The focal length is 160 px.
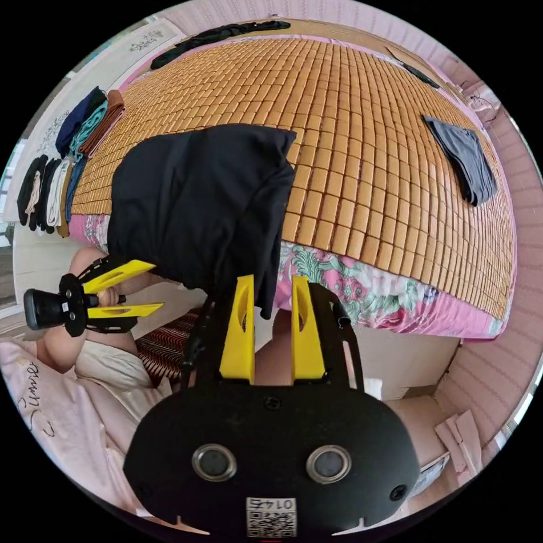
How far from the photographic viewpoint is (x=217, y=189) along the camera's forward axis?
229mm

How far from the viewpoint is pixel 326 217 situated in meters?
0.216

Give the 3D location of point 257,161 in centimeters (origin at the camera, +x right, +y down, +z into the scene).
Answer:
(-2.2, -17.0, 21.4)

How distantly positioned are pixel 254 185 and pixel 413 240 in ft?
0.894

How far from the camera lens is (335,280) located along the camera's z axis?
8.88 inches

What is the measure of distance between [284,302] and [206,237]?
0.528ft

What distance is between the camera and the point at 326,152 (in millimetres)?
208

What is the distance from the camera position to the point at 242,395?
0.145 ft

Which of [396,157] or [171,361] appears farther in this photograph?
[171,361]

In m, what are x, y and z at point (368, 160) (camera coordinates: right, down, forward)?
(0.161, -0.186, 0.200)

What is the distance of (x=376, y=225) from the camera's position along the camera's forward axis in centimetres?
20.8

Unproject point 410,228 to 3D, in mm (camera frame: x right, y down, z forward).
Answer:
(230, -73, 199)

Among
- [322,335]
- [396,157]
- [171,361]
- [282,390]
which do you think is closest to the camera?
[282,390]

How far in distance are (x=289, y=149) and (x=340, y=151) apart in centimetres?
8.4

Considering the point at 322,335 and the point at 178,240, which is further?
the point at 178,240

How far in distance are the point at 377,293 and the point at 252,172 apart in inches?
10.63

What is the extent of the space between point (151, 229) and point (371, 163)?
41.2 centimetres

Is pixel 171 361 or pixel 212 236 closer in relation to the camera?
pixel 212 236

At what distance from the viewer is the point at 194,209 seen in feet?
0.767

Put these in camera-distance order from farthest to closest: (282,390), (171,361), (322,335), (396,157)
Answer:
(171,361) > (396,157) > (322,335) > (282,390)

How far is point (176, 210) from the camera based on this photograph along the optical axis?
237 mm

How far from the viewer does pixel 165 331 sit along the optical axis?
19.36 inches

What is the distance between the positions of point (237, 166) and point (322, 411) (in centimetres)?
28.4
